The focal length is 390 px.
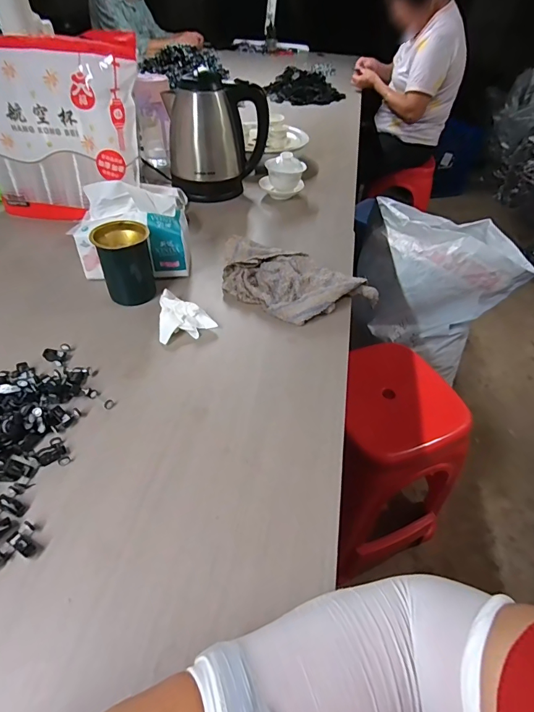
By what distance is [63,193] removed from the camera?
2.435 feet

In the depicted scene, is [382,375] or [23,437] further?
[382,375]

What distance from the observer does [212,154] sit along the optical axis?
816 mm

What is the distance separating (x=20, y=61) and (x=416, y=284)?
945 millimetres

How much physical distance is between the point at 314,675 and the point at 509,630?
0.116m

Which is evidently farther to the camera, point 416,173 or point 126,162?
point 416,173

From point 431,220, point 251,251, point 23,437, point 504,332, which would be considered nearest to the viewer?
point 23,437

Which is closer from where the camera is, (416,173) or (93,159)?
(93,159)

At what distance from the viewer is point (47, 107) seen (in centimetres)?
63.6

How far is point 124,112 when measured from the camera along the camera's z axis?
64.9cm

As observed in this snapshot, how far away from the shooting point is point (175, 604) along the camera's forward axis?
1.045ft

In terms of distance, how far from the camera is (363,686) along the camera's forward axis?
0.237 metres

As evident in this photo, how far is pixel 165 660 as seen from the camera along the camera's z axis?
293 mm

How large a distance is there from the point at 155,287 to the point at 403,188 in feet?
5.337

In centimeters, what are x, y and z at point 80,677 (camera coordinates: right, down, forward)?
(-13.5, 23.2, 28.1)

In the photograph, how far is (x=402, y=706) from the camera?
0.797 ft

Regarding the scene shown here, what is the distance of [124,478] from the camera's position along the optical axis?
38.5 cm

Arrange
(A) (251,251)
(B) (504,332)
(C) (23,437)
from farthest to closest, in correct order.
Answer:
1. (B) (504,332)
2. (A) (251,251)
3. (C) (23,437)

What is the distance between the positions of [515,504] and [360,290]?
952mm

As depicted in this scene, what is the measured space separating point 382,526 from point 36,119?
1.273 metres

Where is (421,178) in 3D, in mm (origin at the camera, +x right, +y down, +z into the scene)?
(714, -823, 1801)

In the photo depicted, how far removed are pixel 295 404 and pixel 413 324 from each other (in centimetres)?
77.4

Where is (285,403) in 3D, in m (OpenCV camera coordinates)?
(0.022, 0.056, 0.465)
